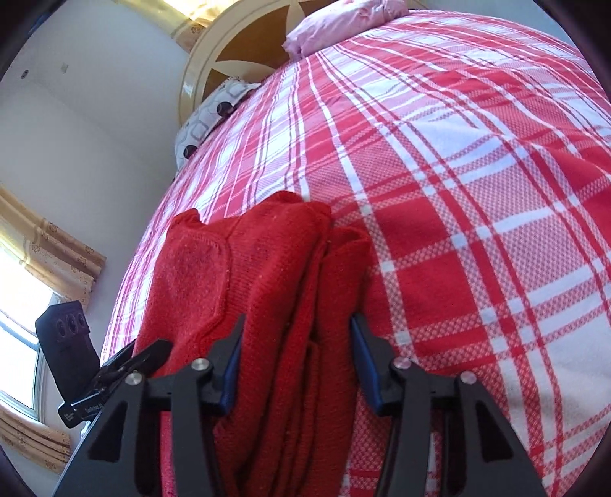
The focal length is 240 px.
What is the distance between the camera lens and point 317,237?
122mm

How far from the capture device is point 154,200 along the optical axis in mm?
1659

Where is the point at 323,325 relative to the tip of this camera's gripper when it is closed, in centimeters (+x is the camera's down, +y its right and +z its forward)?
(-0.8, 1.0, -2.7)

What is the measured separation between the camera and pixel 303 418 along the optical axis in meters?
0.082

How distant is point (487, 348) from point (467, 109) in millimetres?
162

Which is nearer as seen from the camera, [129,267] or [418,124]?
[418,124]

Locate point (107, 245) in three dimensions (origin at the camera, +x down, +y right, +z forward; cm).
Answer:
(-10.2, -131.6, 121.2)

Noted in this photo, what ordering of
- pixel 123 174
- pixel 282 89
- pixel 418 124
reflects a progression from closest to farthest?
pixel 418 124 → pixel 282 89 → pixel 123 174

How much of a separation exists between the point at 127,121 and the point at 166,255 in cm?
195.9

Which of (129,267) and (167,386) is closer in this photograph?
(167,386)

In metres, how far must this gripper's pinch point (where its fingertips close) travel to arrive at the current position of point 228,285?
0.050

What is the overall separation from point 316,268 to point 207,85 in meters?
1.586

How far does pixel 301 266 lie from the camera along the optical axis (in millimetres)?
110

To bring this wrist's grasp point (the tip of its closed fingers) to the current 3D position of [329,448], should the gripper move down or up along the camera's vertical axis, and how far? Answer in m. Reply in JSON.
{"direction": "down", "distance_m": 0.044}

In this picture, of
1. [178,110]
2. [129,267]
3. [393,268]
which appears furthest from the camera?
[178,110]

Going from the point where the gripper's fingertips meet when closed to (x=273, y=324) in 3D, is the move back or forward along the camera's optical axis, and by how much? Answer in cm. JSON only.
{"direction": "back", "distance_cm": 3.5}

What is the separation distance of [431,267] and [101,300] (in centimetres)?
166.4

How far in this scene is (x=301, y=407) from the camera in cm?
8.5

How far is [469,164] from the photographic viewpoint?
0.100 meters

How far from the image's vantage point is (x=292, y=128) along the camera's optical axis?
29.7 cm

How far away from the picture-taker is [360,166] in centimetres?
15.4

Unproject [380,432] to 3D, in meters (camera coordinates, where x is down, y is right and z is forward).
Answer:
(0.070, 0.034, 0.073)

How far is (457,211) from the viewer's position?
96mm

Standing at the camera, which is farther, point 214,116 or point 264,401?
point 214,116

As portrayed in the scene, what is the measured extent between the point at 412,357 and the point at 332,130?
8.78 inches

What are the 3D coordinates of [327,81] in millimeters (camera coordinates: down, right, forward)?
(-321, 53, 330)

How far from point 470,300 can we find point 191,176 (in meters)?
0.761
